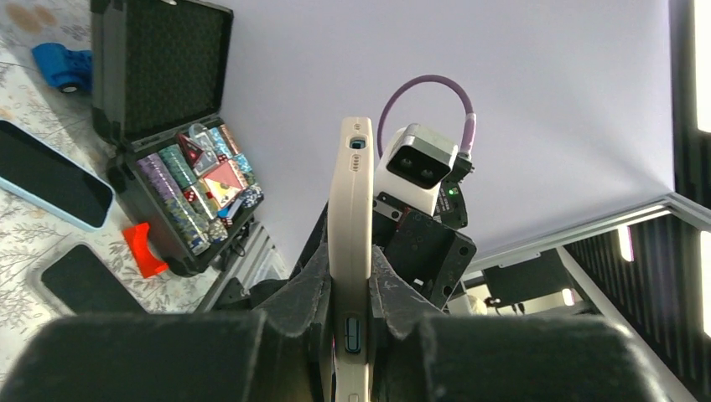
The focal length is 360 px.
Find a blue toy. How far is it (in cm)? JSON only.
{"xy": [65, 64], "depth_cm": 47.6}
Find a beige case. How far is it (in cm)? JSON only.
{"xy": [351, 184], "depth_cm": 10.2}
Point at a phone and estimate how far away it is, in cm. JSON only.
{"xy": [43, 177], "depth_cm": 41.8}
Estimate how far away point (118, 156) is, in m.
0.515
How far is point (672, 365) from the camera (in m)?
3.479
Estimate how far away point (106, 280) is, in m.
0.449
